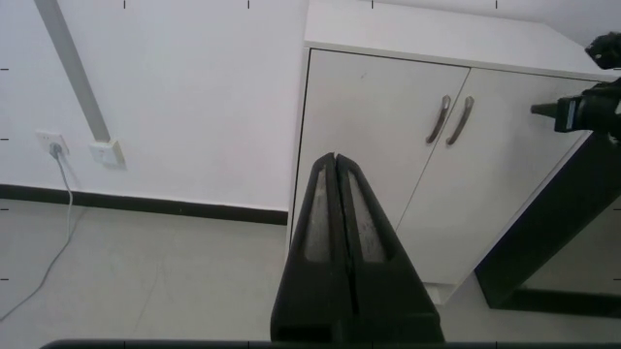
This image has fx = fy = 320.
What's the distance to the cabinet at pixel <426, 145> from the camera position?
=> about 59.7 centimeters
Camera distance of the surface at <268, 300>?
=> about 100.6 centimeters
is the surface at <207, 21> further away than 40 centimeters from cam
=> yes
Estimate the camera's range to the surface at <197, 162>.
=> about 103.3 centimeters
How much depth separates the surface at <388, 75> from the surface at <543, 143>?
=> about 9.8 centimeters
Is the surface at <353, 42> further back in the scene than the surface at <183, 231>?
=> no
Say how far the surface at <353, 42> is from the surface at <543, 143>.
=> about 41.8 centimeters
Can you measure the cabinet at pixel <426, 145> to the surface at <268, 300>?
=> about 70.1 centimeters
